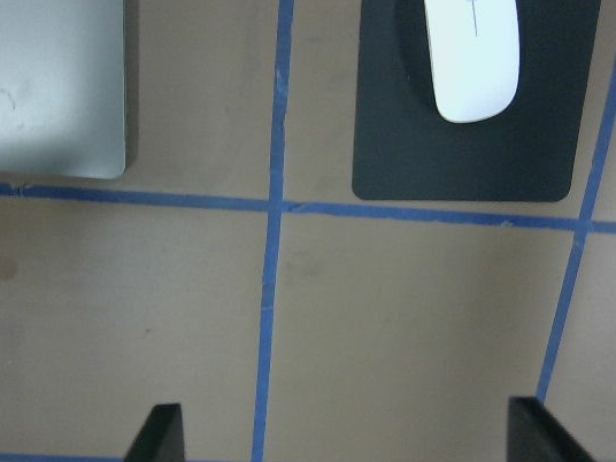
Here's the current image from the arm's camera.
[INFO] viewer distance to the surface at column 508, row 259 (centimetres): 42.1
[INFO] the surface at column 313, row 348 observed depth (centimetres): 43.7
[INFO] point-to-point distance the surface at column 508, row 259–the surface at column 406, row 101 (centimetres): 15.0
